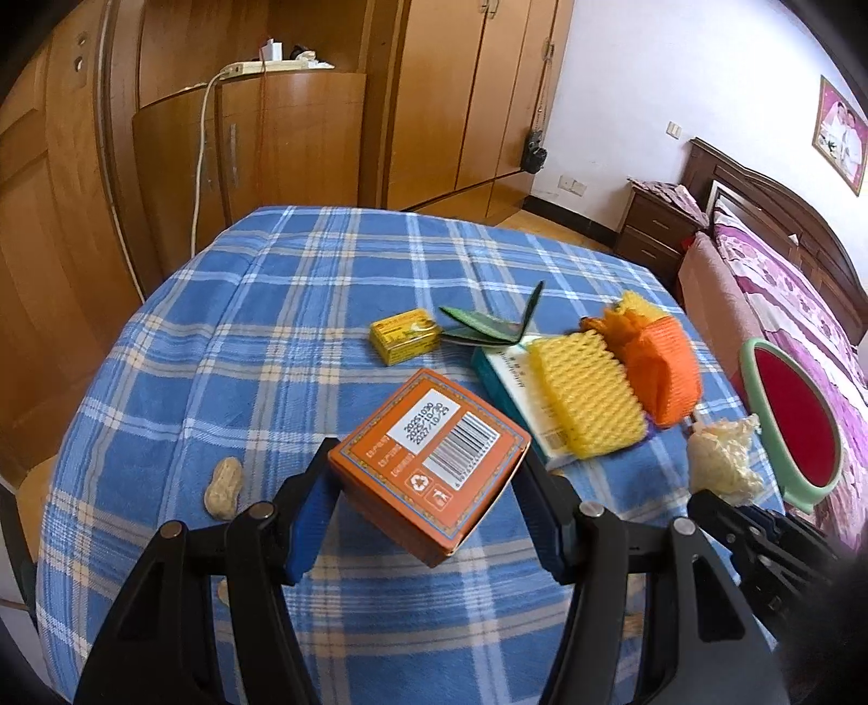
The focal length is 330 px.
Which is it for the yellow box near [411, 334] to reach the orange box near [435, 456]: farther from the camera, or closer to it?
closer
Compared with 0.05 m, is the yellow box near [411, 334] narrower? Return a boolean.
true
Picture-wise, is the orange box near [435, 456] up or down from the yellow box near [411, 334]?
down
